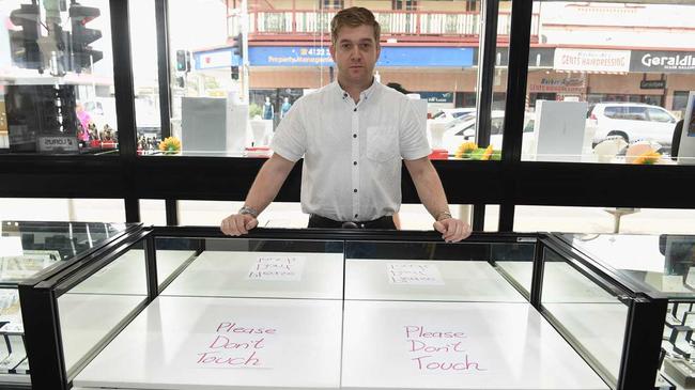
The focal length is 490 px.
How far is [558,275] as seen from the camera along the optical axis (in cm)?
114

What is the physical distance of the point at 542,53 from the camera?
291 cm

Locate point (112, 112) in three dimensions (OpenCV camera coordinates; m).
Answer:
(-1.20, -0.42, 2.51)

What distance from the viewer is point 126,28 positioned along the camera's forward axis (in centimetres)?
227

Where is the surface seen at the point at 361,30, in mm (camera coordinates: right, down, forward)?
(47, -540, 1609)

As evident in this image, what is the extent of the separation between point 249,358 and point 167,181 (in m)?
1.80

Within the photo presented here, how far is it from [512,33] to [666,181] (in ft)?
3.73

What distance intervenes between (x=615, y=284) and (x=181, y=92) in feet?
9.54

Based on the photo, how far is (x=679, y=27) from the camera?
3.26 m

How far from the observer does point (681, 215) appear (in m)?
3.21

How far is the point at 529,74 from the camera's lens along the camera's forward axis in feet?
7.84

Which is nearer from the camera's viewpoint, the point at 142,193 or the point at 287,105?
the point at 142,193

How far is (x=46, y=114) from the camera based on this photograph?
2670 mm

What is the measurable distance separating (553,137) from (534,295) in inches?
65.0

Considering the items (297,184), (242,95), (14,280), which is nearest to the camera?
(14,280)

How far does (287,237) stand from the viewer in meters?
1.28

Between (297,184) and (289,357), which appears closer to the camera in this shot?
(289,357)

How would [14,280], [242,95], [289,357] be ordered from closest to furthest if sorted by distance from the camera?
[289,357] → [14,280] → [242,95]

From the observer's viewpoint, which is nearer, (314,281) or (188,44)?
(314,281)

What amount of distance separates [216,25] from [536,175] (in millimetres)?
2257

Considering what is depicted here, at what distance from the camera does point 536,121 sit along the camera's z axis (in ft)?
8.67

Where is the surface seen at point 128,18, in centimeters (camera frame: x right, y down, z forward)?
(-101, -82, 227)

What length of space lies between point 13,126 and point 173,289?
6.67ft
